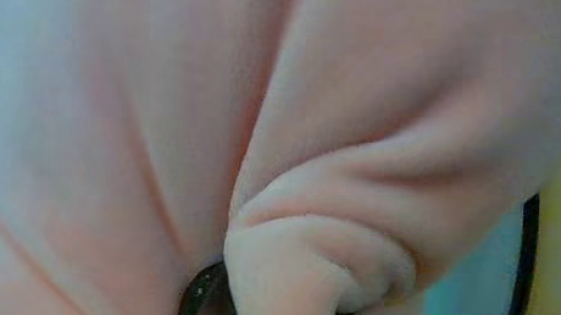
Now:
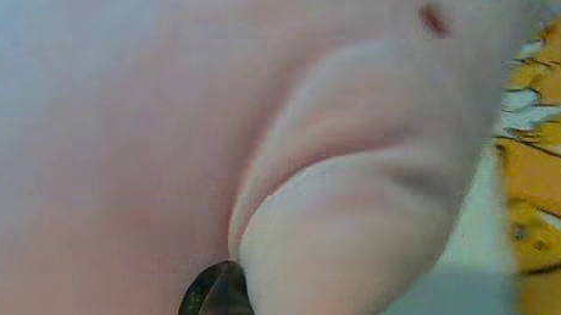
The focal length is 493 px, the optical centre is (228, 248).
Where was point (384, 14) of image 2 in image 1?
out of view
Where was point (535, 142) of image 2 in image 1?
out of view
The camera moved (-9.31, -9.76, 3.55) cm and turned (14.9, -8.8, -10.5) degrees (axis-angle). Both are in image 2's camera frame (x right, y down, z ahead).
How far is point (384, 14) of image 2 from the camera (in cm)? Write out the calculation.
In image 1: out of view, so can't triangulate
Estimated depth ≈ 11.3 cm
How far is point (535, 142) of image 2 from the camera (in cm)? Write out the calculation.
In image 1: out of view, so can't triangulate
Estimated depth ≈ 51.3 cm
